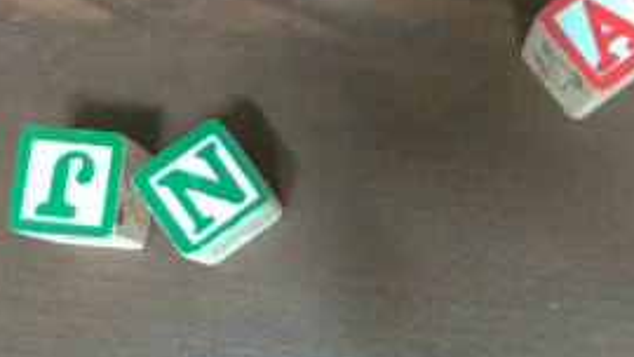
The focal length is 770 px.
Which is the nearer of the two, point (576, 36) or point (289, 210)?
point (576, 36)

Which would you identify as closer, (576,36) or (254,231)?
(576,36)

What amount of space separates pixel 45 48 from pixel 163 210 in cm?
8.2

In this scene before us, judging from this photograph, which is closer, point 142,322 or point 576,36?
point 576,36

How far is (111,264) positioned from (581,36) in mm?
157

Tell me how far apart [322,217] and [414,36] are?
6.6 centimetres

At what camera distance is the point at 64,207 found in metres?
0.219

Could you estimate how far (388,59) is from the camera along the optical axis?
24.9cm

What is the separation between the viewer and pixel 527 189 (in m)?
0.237

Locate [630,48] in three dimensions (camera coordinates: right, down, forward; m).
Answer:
(0.088, -0.037, 0.211)

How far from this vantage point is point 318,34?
0.253 meters

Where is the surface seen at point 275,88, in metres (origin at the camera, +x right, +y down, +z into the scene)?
(-0.013, -0.029, 0.251)

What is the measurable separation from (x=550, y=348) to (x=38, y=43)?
192 mm

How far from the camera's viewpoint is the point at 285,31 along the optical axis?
0.254 m

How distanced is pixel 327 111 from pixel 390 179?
1.18 inches

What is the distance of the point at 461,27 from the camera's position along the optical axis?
0.815 feet

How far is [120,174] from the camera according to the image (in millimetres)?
219

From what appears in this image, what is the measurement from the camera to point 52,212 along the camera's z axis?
0.219 m

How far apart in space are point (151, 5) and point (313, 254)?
0.098 m

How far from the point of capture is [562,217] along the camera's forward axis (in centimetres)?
23.4

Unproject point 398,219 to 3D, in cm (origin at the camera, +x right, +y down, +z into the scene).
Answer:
(2.6, 1.3, 23.9)
